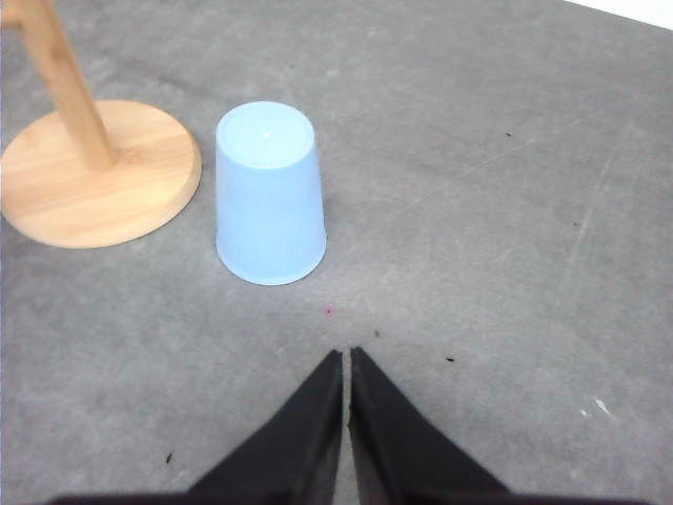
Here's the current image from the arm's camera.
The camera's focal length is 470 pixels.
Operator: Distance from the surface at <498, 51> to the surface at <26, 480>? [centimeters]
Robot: Roughly 56.9 centimeters.
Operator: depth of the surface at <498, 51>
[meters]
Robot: Approximately 0.540 meters.
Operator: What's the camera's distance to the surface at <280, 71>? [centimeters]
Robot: I'd estimate 48.1 centimeters.
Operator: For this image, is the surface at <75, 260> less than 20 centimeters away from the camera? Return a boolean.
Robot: False
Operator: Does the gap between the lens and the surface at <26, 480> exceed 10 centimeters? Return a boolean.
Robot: True
